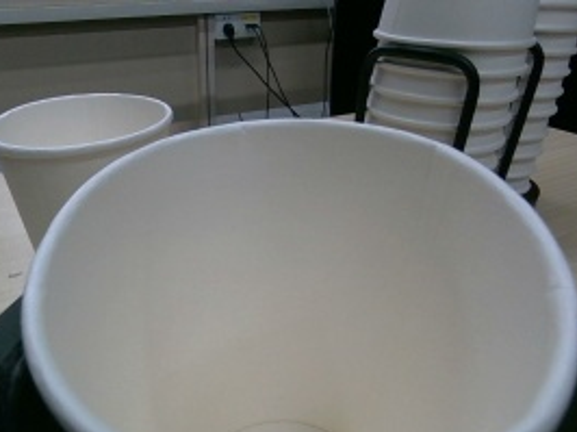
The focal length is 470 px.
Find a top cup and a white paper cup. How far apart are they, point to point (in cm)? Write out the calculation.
Top cup: at (473, 24), depth ≈ 24.1 cm
White paper cup: at (79, 131), depth ≈ 26.1 cm
Gap across the image ≈ 21.6 cm
Depth gap = 26.1 − 24.1 = 2.0 cm
Distance = √(gap across the image² + depth gap²) = √(21.6² + 2.0²) = 21.7 cm
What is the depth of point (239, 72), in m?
1.719
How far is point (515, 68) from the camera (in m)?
0.256
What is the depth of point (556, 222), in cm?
35.6
